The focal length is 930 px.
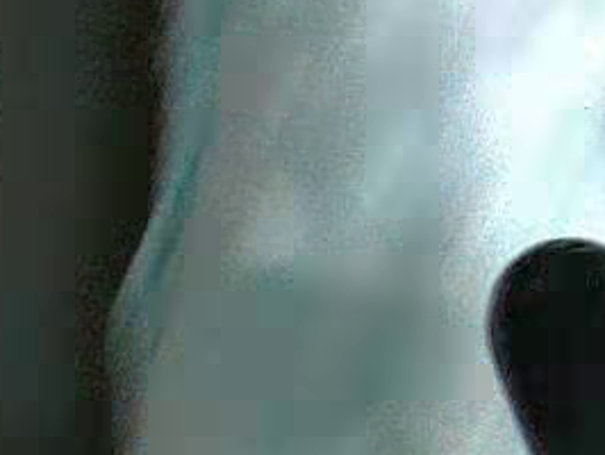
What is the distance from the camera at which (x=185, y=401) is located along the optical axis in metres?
0.14

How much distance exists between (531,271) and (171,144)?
77 mm

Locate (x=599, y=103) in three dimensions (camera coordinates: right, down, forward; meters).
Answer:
(0.042, -0.018, 0.139)

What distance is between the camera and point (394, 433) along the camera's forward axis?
0.409 ft

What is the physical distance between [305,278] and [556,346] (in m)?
0.04

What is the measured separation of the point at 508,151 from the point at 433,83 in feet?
0.05

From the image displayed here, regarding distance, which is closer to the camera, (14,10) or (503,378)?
(503,378)

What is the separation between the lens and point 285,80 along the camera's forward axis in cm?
14.9

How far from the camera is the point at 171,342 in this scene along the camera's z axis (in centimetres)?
14.3

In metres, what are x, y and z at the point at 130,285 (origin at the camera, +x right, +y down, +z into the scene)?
(-0.030, 0.010, 0.158)

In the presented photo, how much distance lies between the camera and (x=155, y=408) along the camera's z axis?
140 millimetres

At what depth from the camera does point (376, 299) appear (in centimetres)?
13.0

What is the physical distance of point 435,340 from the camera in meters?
0.13

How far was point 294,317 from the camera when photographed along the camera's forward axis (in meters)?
0.13

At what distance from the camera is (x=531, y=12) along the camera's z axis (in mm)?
144

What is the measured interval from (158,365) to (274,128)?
0.136ft

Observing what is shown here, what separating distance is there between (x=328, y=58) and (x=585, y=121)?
0.127ft

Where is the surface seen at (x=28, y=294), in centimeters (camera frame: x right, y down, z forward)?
(-5.6, 1.4, 18.2)
